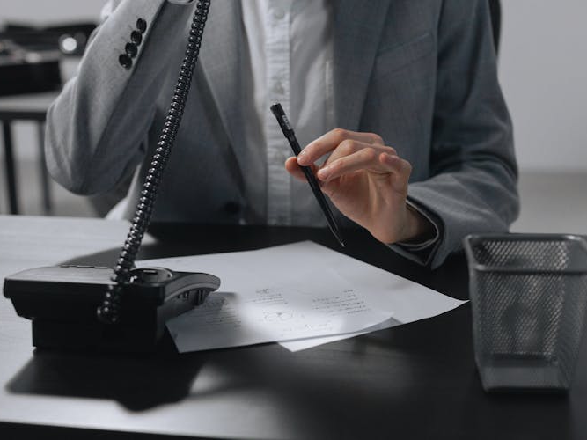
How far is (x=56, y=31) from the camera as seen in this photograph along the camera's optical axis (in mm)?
3066

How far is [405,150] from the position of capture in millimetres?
1216

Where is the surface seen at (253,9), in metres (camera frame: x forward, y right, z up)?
(1.23, -0.06, 0.32)

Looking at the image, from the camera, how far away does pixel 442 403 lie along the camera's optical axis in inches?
23.2

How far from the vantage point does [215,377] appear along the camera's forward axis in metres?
0.63

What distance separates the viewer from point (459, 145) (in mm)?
1210

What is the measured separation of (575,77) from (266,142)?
11.7 feet

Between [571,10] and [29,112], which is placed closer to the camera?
[29,112]

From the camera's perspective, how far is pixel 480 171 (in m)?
1.14

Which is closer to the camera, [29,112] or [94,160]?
[94,160]

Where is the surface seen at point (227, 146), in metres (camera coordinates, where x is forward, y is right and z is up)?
(1.20, -0.10, 0.11)

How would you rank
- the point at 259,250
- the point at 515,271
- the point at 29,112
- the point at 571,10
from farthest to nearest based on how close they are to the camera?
the point at 571,10, the point at 29,112, the point at 259,250, the point at 515,271

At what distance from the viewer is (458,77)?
1215mm

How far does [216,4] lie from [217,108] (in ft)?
0.50

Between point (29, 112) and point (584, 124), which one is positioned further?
point (584, 124)

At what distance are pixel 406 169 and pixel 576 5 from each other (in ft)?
12.7

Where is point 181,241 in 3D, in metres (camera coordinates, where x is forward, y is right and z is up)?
(1.02, -0.14, -0.03)

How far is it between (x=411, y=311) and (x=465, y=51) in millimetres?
570

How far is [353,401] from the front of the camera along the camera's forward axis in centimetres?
59

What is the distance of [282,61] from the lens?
1.21 m

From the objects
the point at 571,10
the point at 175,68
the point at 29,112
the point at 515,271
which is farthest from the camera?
the point at 571,10

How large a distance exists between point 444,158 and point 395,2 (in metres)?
0.25

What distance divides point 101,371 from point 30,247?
0.40 m
